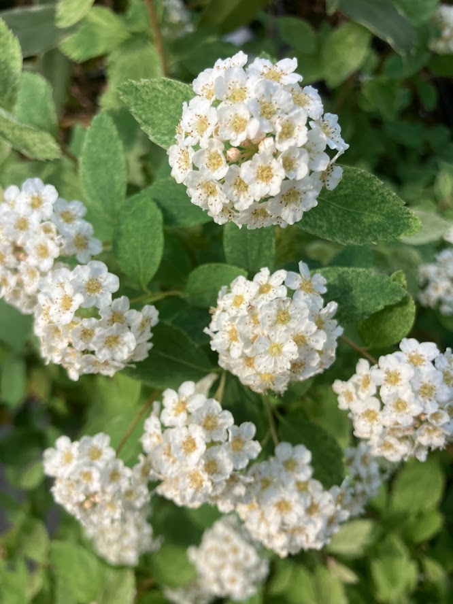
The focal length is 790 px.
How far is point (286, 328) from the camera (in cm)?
18.1
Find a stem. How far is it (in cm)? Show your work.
Position in the image: (137, 419)
Endpoints: (116, 454), (157, 390)
Size in the image = sqrt((157 - 116)^2 + (454 - 390)^2) = 76 px
Physical size: about 2.2 cm
Distance = focal length * physical size / size in the image = 790 * 2.2 / 76 = 22.9 cm
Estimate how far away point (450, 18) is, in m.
0.291
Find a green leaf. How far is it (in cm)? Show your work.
Position in the image: (103, 174)
Endpoints: (102, 113), (105, 238)
Size in the image = sqrt((105 - 102)^2 + (238 - 113)^2) = 125 px
Physical size: about 3.5 cm
Distance = focal length * physical size / size in the image = 790 * 3.5 / 125 = 22.1 cm
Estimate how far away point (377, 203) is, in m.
0.182
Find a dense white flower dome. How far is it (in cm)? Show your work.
Position in the image: (255, 144)
Endpoints: (218, 60), (292, 223)
Size in the image = sqrt((292 - 218)^2 + (223 - 60)^2) = 179 px
Physical size: about 3.9 cm
Distance = focal length * physical size / size in the image = 790 * 3.9 / 179 = 17.2 cm
